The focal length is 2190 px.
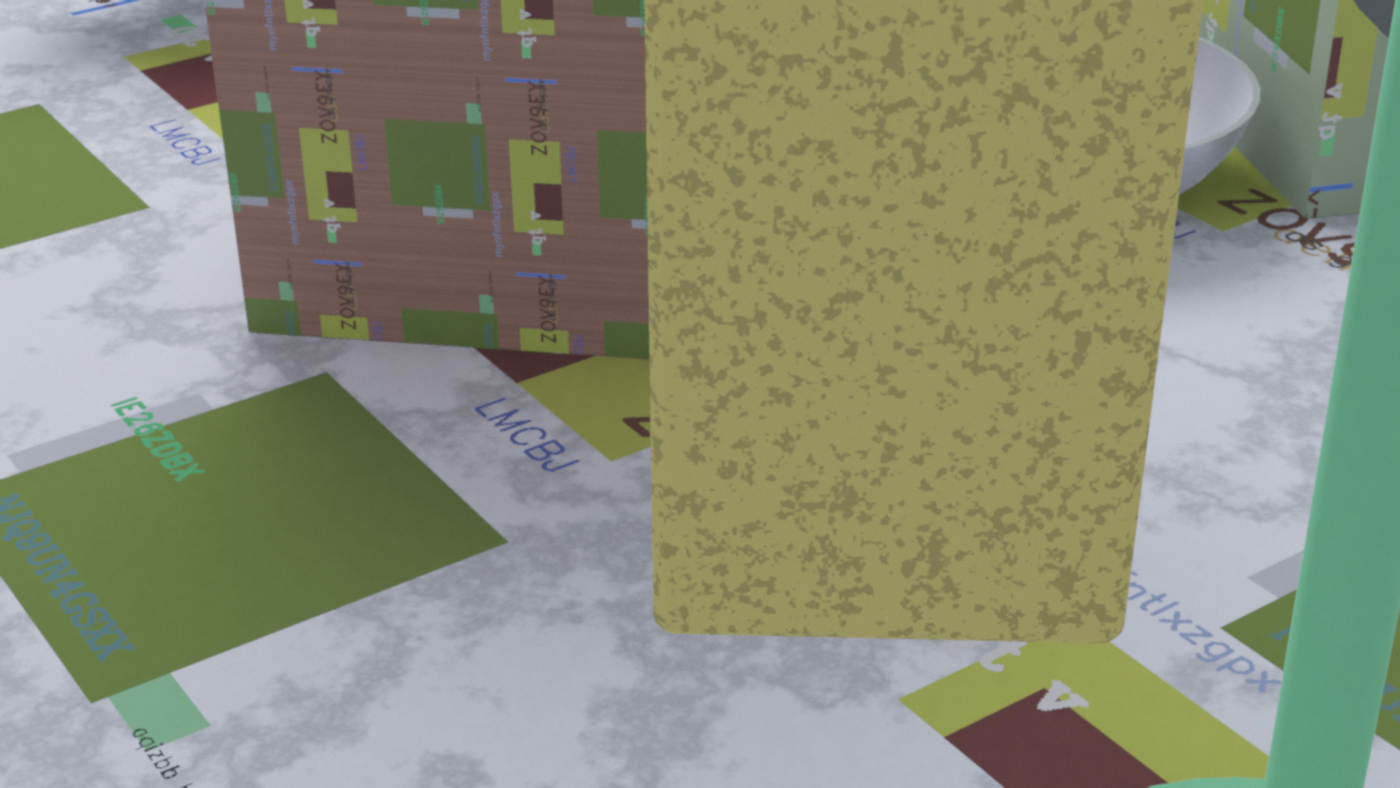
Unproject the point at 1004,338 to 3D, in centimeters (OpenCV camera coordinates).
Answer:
(4.2, -0.8, 29.9)

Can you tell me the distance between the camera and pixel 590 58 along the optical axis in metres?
0.751

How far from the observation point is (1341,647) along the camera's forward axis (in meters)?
0.475

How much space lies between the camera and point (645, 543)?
0.711 metres

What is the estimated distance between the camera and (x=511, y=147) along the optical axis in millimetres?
773

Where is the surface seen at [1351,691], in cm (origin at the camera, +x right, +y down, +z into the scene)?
(14.3, 6.5, 48.1)

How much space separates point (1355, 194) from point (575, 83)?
1.137 feet

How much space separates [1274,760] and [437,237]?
0.397 meters

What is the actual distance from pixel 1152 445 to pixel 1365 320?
0.324 metres

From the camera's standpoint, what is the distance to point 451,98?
766 millimetres

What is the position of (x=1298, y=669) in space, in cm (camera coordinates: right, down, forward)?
(13.3, 6.1, 48.5)

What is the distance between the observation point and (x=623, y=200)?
77.7 centimetres

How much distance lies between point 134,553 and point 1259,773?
0.357 m

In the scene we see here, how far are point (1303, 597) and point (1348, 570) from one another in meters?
0.016

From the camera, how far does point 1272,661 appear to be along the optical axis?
0.657 meters

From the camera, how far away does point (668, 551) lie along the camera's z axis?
1.048 feet

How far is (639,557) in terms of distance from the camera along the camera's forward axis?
2.312ft

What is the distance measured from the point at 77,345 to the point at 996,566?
578 mm

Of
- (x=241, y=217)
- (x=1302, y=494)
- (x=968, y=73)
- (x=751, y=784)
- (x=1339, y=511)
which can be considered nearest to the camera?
(x=968, y=73)

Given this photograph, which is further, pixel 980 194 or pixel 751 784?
pixel 751 784

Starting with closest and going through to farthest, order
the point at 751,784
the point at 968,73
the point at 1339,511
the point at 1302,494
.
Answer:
the point at 968,73
the point at 1339,511
the point at 751,784
the point at 1302,494

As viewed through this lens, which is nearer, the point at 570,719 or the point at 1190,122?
the point at 570,719
